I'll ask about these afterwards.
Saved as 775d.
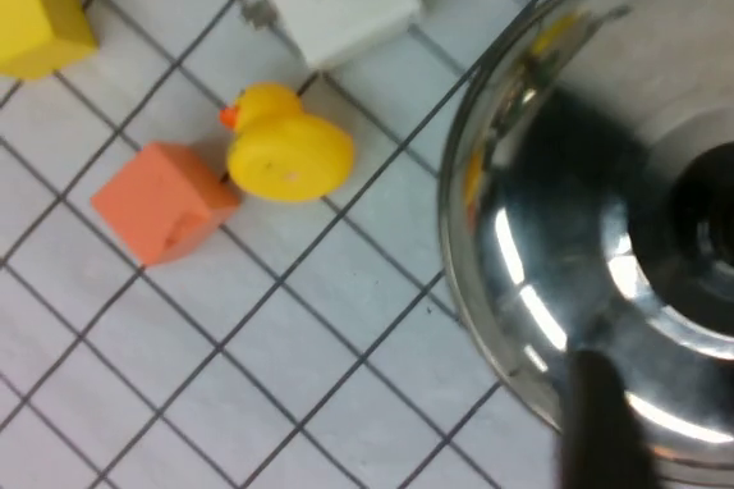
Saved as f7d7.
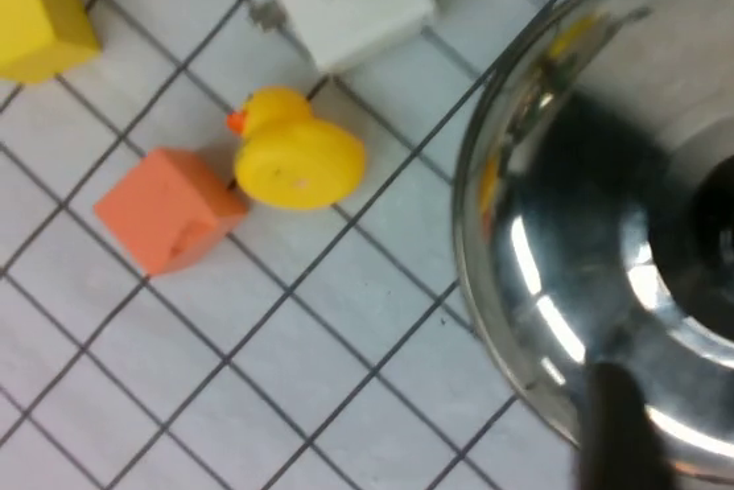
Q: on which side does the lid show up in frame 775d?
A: Right
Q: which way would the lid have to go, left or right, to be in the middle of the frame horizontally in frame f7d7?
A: Left
